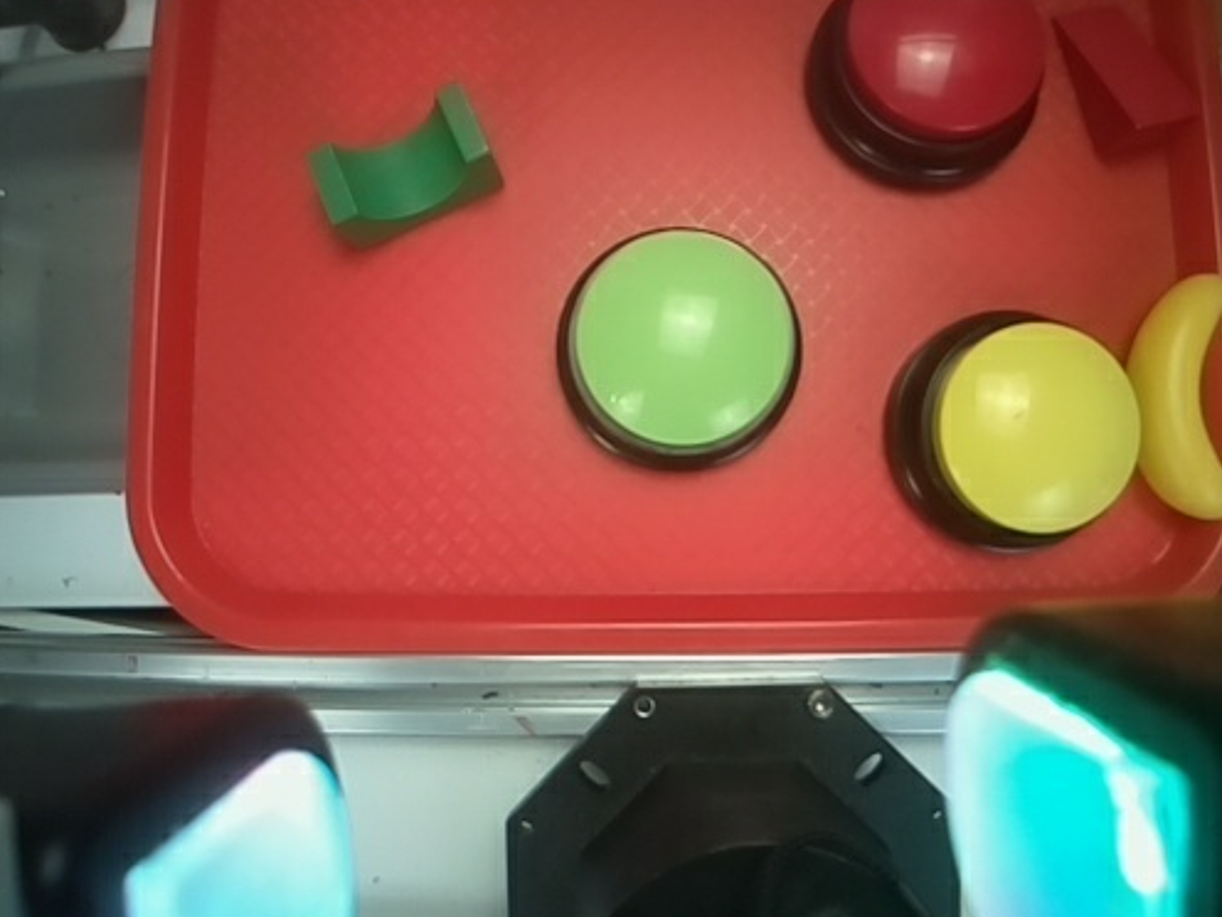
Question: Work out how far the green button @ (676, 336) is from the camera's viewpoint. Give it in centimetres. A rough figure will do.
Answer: 27cm

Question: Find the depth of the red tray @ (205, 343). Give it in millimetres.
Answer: 304mm

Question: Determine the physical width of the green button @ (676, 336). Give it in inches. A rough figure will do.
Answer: 3in

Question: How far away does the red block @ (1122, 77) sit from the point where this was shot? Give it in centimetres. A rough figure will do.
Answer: 29cm

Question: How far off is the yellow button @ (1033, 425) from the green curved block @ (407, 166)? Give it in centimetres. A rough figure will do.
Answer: 24cm

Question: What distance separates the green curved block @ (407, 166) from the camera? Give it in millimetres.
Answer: 302mm

